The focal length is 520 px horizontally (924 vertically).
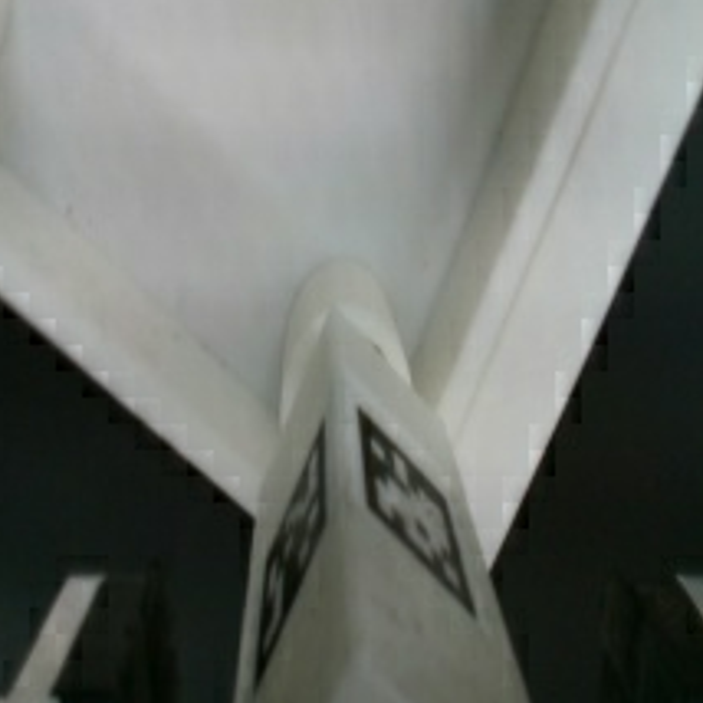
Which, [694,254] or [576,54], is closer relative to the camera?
[576,54]

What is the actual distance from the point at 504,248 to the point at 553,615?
0.294 ft

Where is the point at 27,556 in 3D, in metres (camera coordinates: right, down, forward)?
(-0.099, 0.035, 0.159)

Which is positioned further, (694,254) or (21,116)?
(694,254)

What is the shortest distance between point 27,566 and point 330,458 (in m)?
0.128

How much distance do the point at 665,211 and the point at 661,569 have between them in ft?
0.231

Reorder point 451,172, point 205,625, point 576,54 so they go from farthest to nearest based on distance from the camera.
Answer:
point 205,625, point 451,172, point 576,54

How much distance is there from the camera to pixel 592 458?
167mm

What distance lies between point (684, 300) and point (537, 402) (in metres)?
0.063

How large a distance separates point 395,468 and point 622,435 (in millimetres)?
111

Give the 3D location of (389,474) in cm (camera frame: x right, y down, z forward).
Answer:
(0.6, 1.1, 8.4)

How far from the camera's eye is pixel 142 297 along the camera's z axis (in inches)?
5.64

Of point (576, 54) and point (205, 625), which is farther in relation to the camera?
point (205, 625)

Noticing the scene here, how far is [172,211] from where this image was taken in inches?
5.58

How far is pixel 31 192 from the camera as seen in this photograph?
13.7 centimetres

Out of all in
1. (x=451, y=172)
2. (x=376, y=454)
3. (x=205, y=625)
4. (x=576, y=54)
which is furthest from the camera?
(x=205, y=625)

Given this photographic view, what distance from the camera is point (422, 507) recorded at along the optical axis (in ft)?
0.282

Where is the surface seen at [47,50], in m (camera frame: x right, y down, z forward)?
(-0.077, -0.043, 0.132)

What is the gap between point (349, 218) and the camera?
0.145 meters

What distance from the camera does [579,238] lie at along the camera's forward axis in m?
0.124

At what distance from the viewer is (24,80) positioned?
0.435ft

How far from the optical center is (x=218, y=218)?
0.143 metres
